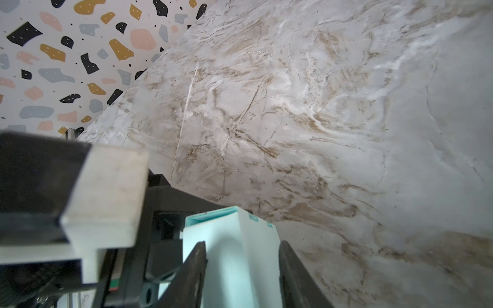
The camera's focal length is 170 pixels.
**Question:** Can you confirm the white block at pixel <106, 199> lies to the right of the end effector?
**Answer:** no

